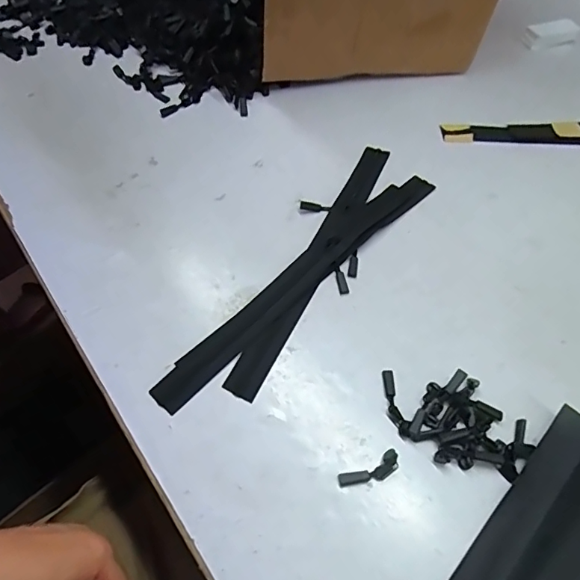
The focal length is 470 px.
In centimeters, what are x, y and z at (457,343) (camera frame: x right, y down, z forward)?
(15.7, 5.0, 44.5)

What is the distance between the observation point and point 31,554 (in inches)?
13.03

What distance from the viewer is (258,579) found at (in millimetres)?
340

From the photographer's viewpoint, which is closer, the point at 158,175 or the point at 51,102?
the point at 158,175

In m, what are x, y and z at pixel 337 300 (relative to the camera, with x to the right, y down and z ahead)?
(0.047, 0.011, 0.468)

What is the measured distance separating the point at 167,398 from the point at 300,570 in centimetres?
17.0

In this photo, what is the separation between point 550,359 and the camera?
0.44m

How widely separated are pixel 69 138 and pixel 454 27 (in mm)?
505

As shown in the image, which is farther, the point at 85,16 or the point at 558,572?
the point at 85,16

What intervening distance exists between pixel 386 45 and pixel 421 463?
510 mm

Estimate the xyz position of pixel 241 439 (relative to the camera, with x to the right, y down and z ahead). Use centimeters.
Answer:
(-4.0, 12.4, 39.4)

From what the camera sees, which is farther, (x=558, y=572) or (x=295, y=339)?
(x=295, y=339)

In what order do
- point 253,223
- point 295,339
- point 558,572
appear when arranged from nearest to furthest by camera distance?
point 558,572, point 295,339, point 253,223

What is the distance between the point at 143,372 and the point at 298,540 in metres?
0.19

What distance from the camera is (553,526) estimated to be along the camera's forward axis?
356mm

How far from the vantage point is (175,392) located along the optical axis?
408 millimetres

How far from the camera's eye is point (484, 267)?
50.1 cm

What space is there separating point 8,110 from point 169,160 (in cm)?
23.2

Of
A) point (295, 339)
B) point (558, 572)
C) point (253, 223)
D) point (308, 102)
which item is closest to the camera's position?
point (558, 572)

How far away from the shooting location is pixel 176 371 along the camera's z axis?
419 mm

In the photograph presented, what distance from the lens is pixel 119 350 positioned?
42.9cm

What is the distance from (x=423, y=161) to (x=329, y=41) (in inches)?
7.41

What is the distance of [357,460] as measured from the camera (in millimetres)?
386
